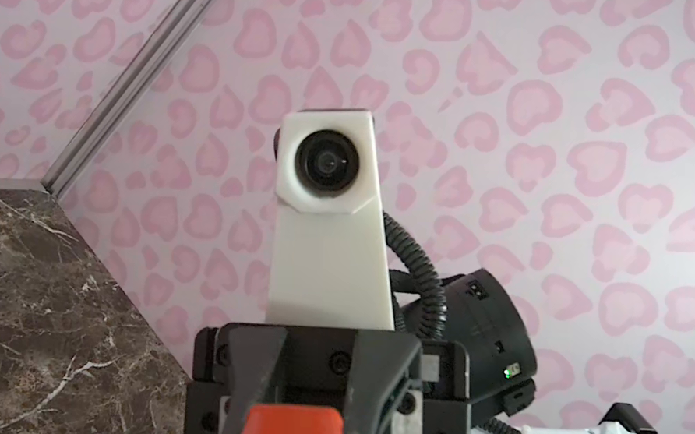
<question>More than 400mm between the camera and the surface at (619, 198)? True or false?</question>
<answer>true</answer>
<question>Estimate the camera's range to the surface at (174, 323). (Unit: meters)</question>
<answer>That's 0.87m.</answer>
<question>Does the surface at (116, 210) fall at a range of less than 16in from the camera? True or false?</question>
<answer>false</answer>
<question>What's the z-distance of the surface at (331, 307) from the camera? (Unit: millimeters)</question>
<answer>About 194mm.</answer>
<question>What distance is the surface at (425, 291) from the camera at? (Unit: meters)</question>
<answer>The camera is 0.23m from the surface at (425, 291).</answer>
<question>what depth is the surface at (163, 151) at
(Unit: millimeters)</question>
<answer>It's about 859mm away.</answer>
